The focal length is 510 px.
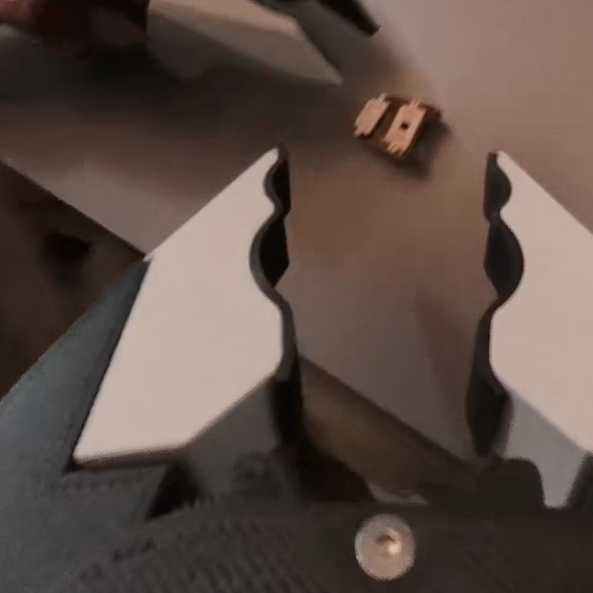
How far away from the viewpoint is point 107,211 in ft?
0.804

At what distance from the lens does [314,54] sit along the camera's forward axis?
6.21 inches

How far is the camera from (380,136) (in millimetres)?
175

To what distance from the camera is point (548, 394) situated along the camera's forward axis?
0.221ft

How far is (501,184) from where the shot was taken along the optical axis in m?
0.109

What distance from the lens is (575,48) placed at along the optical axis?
0.155 metres

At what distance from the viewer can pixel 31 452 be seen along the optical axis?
0.242ft

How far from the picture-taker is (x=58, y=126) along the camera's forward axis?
26.2 centimetres

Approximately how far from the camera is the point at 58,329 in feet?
0.771

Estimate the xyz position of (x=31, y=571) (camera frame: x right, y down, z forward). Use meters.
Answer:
(-0.025, 0.026, 0.064)
